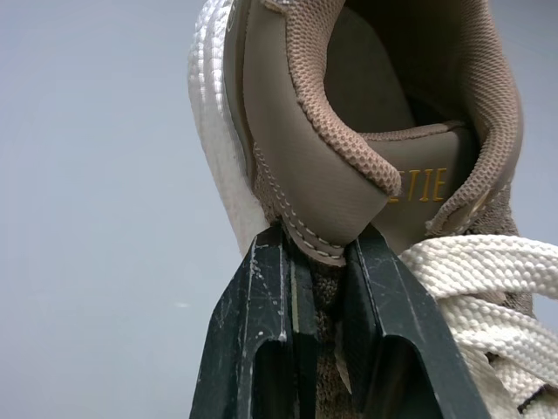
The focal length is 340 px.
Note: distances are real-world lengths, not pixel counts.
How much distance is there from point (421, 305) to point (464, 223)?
0.030 meters

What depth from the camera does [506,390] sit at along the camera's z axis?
80 millimetres

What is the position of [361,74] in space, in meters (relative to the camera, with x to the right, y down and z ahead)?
(0.026, -0.043, 0.110)

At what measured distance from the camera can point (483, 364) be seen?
81 mm

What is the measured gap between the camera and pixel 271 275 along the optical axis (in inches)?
2.59

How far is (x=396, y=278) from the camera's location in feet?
0.218

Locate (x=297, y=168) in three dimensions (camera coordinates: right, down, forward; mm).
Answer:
(3, -8, 68)

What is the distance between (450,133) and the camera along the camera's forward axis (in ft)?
0.278

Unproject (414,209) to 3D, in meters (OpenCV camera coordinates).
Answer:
(0.033, 0.001, 0.086)

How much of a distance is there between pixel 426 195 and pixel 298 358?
51 millimetres

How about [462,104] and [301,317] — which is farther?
[462,104]

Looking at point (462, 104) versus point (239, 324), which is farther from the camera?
point (462, 104)

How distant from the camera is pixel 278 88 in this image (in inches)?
2.72

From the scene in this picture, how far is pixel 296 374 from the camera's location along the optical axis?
6.3 cm

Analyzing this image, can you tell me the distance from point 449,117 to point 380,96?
2.3cm

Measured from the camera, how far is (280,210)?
7.4 centimetres

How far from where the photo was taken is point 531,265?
0.077 m

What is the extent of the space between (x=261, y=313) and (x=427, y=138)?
0.057m

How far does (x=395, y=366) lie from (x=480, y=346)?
0.099 ft
